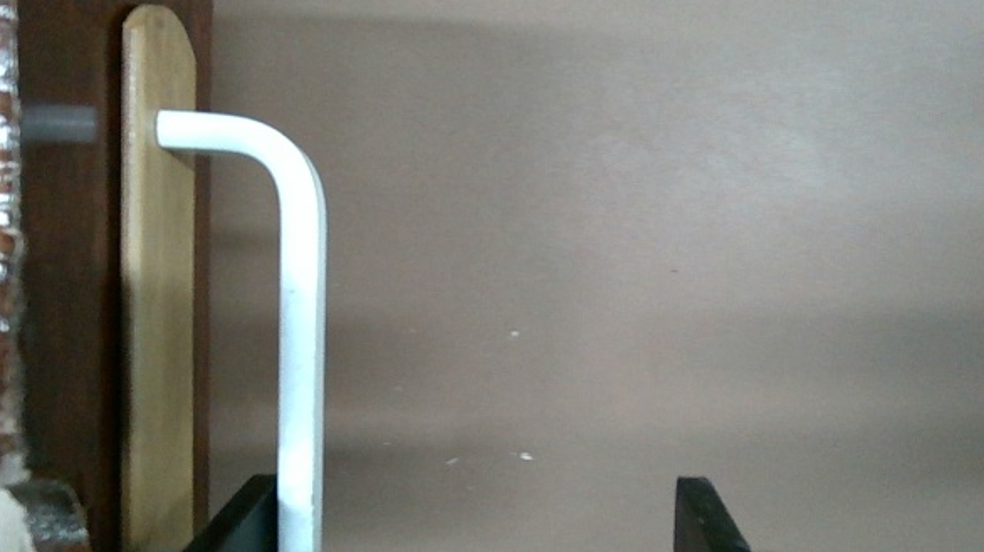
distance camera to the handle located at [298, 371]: 12.8 centimetres
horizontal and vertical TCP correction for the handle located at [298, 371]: left 3.5 centimetres / up 4.7 centimetres
